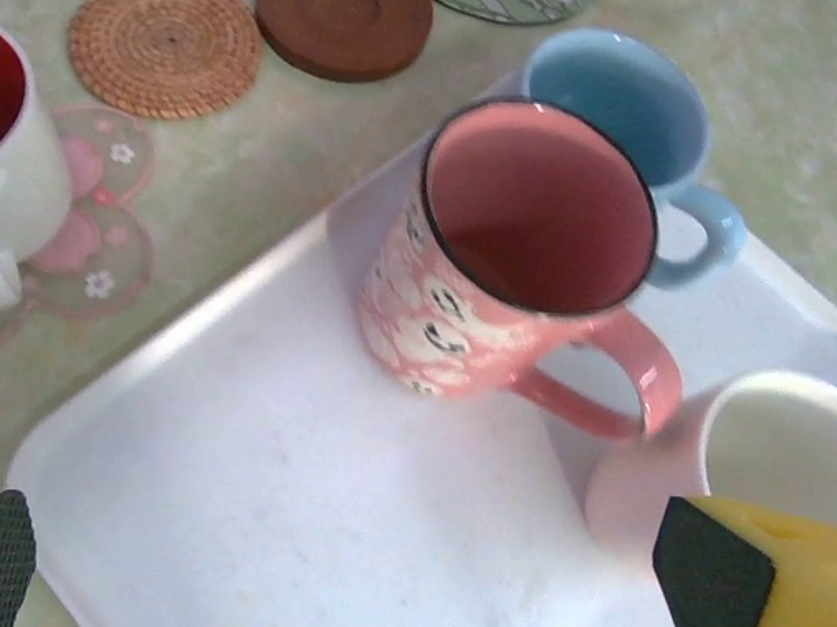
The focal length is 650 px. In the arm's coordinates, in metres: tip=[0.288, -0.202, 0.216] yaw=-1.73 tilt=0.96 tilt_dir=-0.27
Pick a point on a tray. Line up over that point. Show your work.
Tray: pixel (219, 482)
Going straight down, the gripper lands at: (272, 550)
Offset right in the image ≈ -0.025 m
Offset up in the image ≈ 0.026 m
Image right, in the arm's axes = (cos(yaw), sin(yaw)) = (cos(-1.73), sin(-1.73)) = (-0.159, -0.987)
Image up, in the arm's axes = (-sin(yaw), cos(yaw)) = (0.987, -0.159)
Move = offset right × image right + offset up × image up = -0.025 × (-0.159, -0.987) + 0.026 × (0.987, -0.159) = (0.030, 0.021) m
Target = tip + move = (0.288, -0.202) + (0.030, 0.021) = (0.318, -0.181) m
Length of the move = √(0.030² + 0.021²) = 0.037 m
Lined up before the move (within 0.02 m)? 0.037 ≥ 0.02, so no
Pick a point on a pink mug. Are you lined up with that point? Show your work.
Pink mug: pixel (500, 267)
Going straight down, the gripper lands at: (272, 550)
Offset right in the image ≈ 0.101 m
Offset up in the image ≈ 0.127 m
Image right, in the arm's axes = (cos(yaw), sin(yaw)) = (cos(-1.73), sin(-1.73)) = (-0.159, -0.987)
Image up, in the arm's axes = (-sin(yaw), cos(yaw)) = (0.987, -0.159)
Move = offset right × image right + offset up × image up = 0.101 × (-0.159, -0.987) + 0.127 × (0.987, -0.159) = (0.109, -0.120) m
Target = tip + move = (0.288, -0.202) + (0.109, -0.120) = (0.397, -0.322) m
Length of the move = √(0.109² + (-0.120)²) = 0.162 m
Lined up (within 0.02 m)? 0.162 ≥ 0.02, so no
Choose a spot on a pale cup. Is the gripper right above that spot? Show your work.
Pale cup: pixel (781, 457)
Going straight down, the gripper lands at: (272, 550)
Offset right in the image ≈ 0.198 m
Offset up in the image ≈ 0.035 m
Image right, in the arm's axes = (cos(yaw), sin(yaw)) = (cos(-1.73), sin(-1.73)) = (-0.159, -0.987)
Image up, in the arm's axes = (-sin(yaw), cos(yaw)) = (0.987, -0.159)
Move = offset right × image right + offset up × image up = 0.198 × (-0.159, -0.987) + 0.035 × (0.987, -0.159) = (0.003, -0.201) m
Target = tip + move = (0.288, -0.202) + (0.003, -0.201) = (0.291, -0.403) m
Length of the move = √(0.003² + (-0.201)²) = 0.201 m
Lined up (within 0.02 m)? 0.201 ≥ 0.02, so no
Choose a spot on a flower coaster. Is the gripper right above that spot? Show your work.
Flower coaster: pixel (95, 242)
Going straight down, the gripper lands at: (272, 550)
Offset right in the image ≈ -0.094 m
Offset up in the image ≈ 0.137 m
Image right, in the arm's axes = (cos(yaw), sin(yaw)) = (cos(-1.73), sin(-1.73)) = (-0.159, -0.987)
Image up, in the arm's axes = (-sin(yaw), cos(yaw)) = (0.987, -0.159)
Move = offset right × image right + offset up × image up = -0.094 × (-0.159, -0.987) + 0.137 × (0.987, -0.159) = (0.150, 0.071) m
Target = tip + move = (0.288, -0.202) + (0.150, 0.071) = (0.438, -0.131) m
Length of the move = √(0.150² + 0.071²) = 0.166 m
Lined up (within 0.02 m)? 0.166 ≥ 0.02, so no
